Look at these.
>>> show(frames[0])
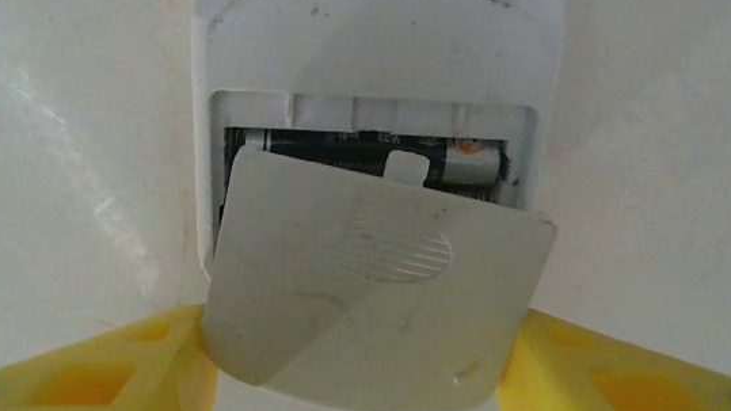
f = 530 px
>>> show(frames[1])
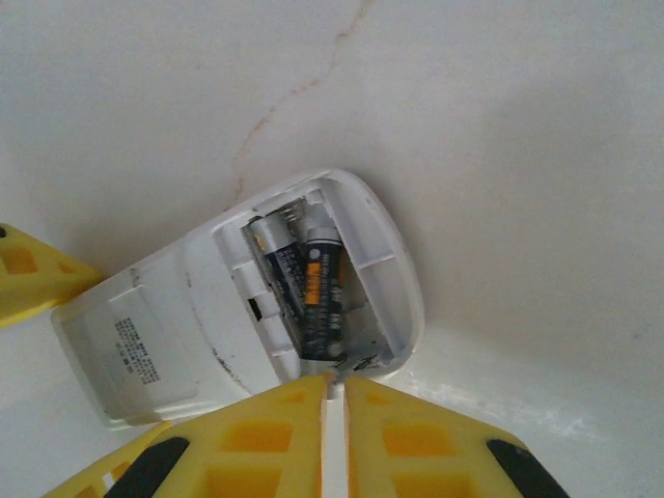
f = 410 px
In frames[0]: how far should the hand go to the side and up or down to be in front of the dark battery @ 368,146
Shift it 0.1 cm right and 3.4 cm up.

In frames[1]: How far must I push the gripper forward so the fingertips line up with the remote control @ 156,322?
3.6 cm more.

